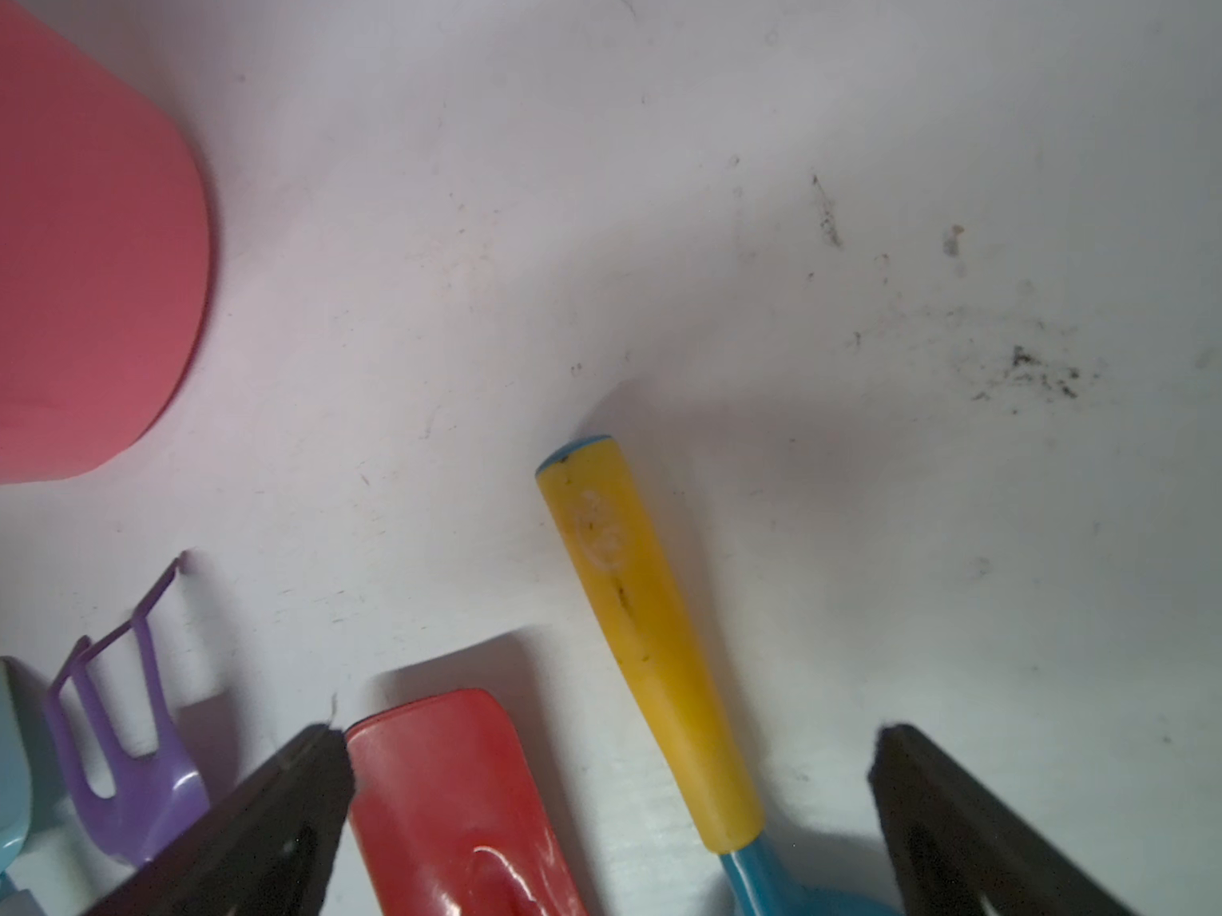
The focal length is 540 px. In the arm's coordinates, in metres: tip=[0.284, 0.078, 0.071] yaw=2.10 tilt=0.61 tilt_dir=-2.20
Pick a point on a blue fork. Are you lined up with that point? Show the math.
Blue fork: pixel (640, 634)
Going straight down, the gripper lands at: (661, 674)
Error right in the picture ~ -0.005 m
Error up in the picture ~ 0.010 m
Picture right, in the arm's axes = (cos(yaw), sin(yaw)) = (cos(2.10), sin(2.10)) = (-0.505, 0.863)
Picture up, in the arm's axes = (-sin(yaw), cos(yaw)) = (-0.863, -0.505)
Move = error right * picture right + error up * picture up = -0.005 * (-0.505, 0.863) + 0.010 * (-0.863, -0.505) = (-0.006, -0.009) m
Target = tip + move = (0.284, 0.078) + (-0.006, -0.009) = (0.278, 0.069) m
Distance to move = sqrt((-0.006)**2 + (-0.009)**2) = 0.011 m
Lined up (within 0.02 m)? 0.011 < 0.02, so yes
